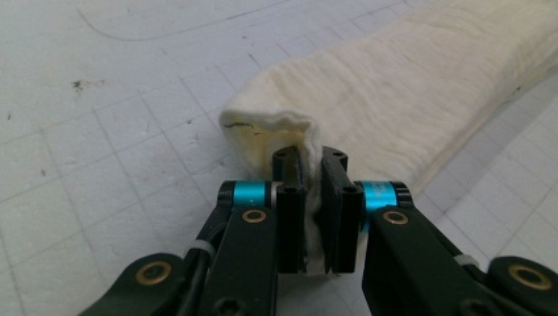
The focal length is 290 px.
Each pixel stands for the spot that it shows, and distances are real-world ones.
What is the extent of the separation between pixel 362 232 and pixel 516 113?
0.149 m

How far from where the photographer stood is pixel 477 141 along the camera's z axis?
14.6cm

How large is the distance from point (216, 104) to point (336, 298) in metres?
0.094

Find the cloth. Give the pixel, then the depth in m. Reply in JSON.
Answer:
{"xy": [409, 92], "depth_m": 0.138}

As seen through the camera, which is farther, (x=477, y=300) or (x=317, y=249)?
(x=317, y=249)

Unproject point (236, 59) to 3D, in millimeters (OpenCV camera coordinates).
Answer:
(-23, -51, 150)

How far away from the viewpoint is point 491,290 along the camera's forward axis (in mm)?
53

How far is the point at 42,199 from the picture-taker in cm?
9.9

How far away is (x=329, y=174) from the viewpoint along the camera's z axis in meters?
0.085

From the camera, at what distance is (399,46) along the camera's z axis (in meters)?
0.165

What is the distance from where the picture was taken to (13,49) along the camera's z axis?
13.1 centimetres

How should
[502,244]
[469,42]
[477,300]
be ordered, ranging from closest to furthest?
[477,300] < [502,244] < [469,42]

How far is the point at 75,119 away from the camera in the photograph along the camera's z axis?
0.117 meters

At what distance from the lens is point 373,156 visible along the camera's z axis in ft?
0.356

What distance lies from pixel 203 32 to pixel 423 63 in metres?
0.123

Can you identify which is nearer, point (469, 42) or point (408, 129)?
point (408, 129)

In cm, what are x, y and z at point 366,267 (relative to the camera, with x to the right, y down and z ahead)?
(2.3, 2.9, 7.4)

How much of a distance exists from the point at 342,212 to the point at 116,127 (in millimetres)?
98
